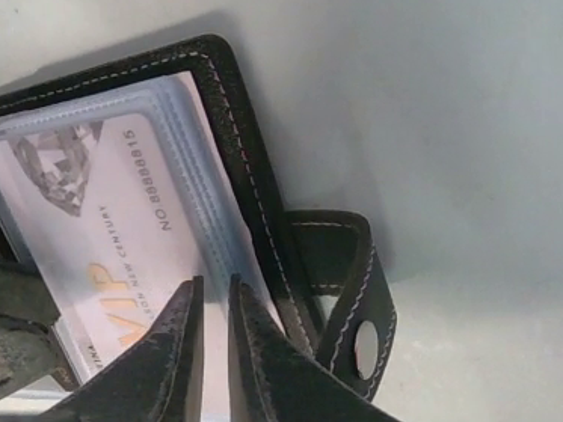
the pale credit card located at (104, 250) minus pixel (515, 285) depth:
3.1 centimeters.
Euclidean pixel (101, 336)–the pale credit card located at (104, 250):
3.0 centimeters.
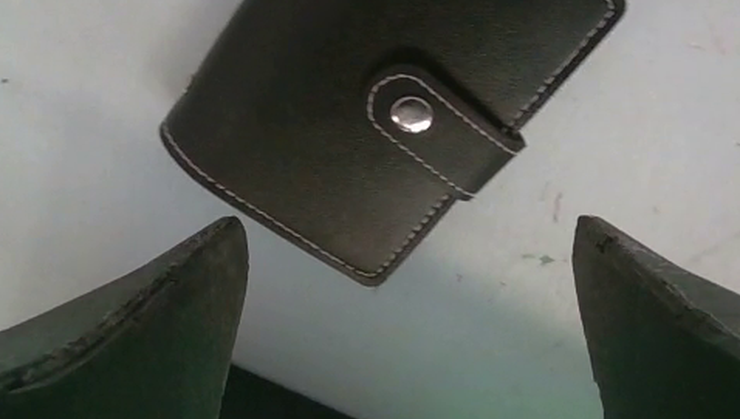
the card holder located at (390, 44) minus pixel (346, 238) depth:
-2.8 centimeters.
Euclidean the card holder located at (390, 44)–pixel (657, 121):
7.9 centimeters.
